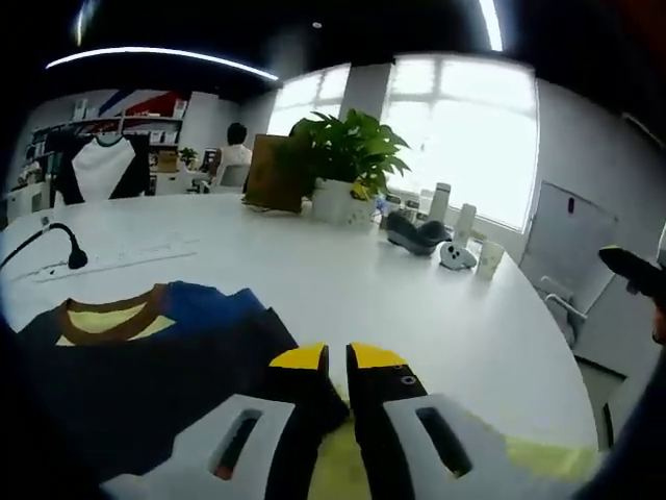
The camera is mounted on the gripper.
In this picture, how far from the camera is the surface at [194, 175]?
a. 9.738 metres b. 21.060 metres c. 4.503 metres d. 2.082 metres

d

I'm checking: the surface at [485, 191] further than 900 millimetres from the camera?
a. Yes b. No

a

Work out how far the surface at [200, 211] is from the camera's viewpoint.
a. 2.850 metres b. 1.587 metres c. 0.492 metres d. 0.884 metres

c

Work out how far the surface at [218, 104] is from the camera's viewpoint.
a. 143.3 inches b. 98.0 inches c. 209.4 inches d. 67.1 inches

a

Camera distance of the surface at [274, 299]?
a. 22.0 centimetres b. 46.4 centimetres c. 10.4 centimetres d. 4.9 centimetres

a

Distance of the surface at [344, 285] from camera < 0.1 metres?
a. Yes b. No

b

